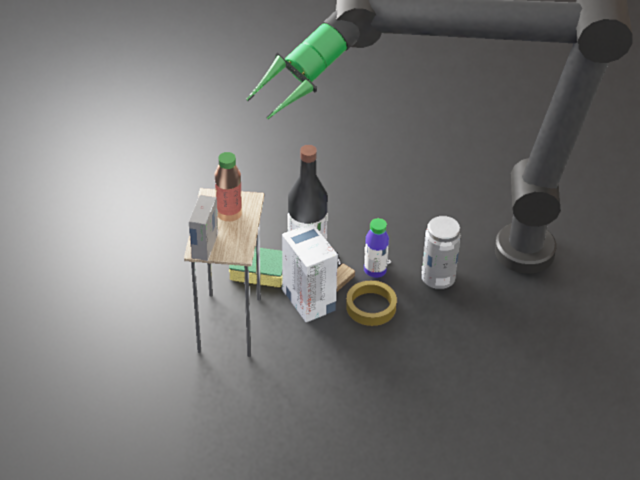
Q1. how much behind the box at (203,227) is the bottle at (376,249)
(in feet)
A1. 1.1 feet

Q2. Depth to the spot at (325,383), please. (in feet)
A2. 7.9 feet

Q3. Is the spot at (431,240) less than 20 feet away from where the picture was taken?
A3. yep

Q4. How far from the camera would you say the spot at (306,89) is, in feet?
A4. 8.0 feet

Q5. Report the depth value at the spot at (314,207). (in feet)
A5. 8.1 feet

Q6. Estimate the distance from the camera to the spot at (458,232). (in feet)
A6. 8.1 feet

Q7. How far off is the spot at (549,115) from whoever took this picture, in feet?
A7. 7.8 feet

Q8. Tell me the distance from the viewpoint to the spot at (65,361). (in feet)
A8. 8.0 feet

